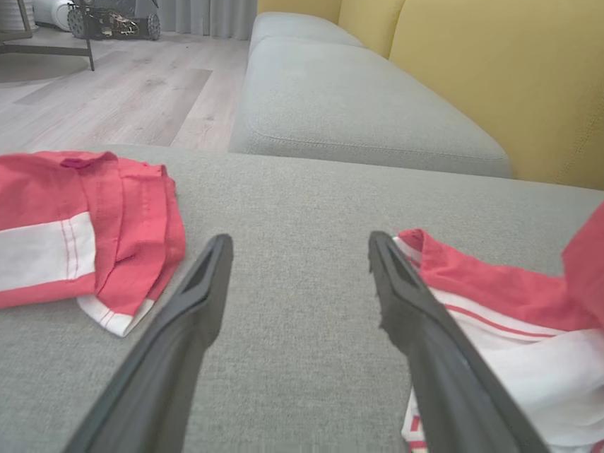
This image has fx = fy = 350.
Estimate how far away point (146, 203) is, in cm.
26.7
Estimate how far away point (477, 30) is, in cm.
90.5
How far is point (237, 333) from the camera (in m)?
0.22
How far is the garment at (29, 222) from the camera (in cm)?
22.6
